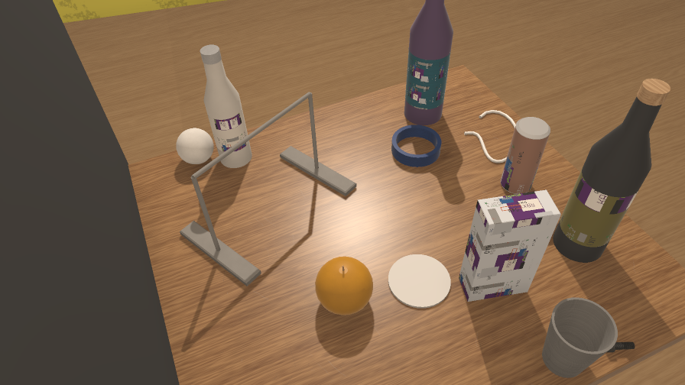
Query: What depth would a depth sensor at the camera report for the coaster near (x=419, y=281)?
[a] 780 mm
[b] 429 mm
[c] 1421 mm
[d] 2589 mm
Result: [a]
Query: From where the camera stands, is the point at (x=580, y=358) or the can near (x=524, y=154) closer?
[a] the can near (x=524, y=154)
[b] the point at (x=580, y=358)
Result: [b]
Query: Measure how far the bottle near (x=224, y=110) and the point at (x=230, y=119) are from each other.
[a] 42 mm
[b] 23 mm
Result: [b]
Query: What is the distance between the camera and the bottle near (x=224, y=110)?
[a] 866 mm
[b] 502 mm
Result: [a]
